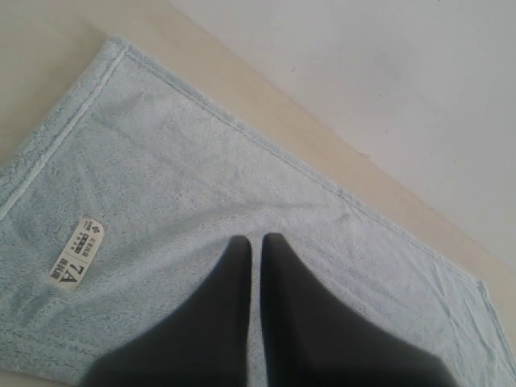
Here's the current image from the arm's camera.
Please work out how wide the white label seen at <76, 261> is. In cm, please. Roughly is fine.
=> Looks like 2cm.
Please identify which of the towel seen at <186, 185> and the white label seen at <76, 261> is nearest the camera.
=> The white label is closest.
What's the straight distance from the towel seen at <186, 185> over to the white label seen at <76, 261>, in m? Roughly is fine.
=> Approximately 0.14m.
